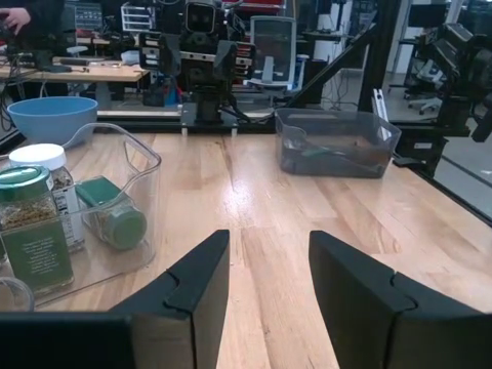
The jar at (18, 186) lies roughly 8.8 inches from the fingertips.
